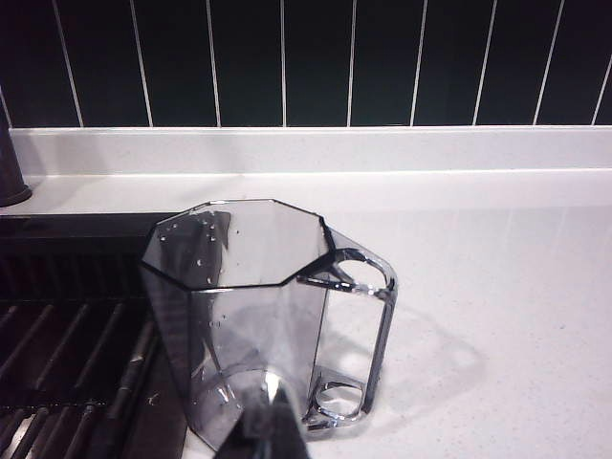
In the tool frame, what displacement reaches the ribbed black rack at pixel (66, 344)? left by 0.197 m, down by 0.189 m, forward by 0.191 m
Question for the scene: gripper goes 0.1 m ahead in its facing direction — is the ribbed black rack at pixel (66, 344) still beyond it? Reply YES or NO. YES
